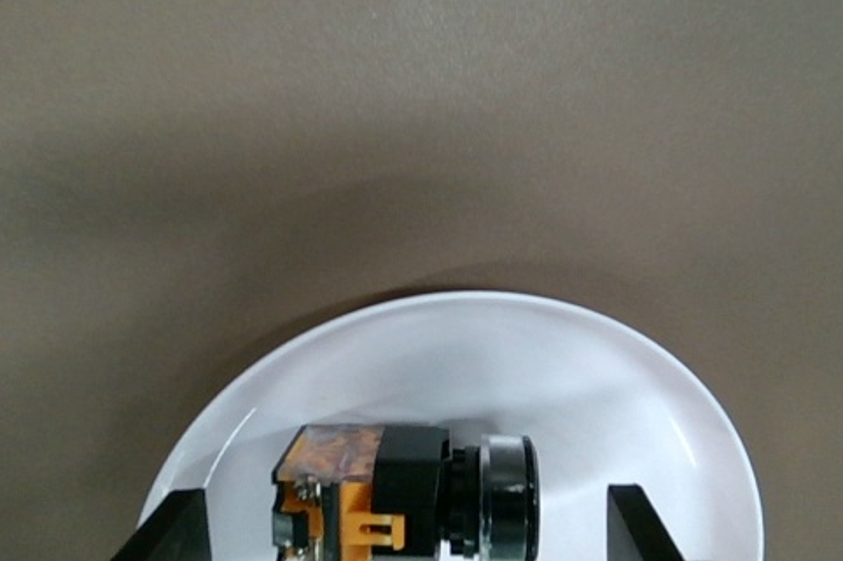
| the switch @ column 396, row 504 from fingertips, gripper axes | left 3 millimeters / down 3 millimeters / forward 4 millimeters |
